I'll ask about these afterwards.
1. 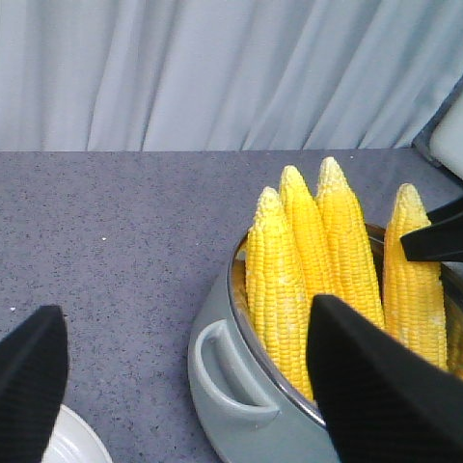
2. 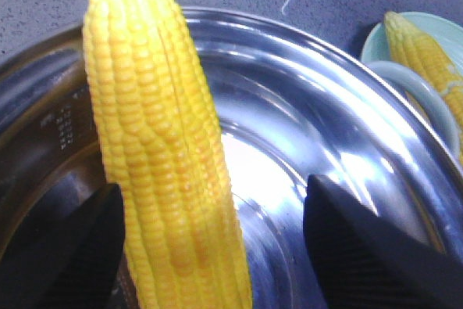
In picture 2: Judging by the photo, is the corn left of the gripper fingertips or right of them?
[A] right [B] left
B
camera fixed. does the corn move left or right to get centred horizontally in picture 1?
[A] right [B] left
B
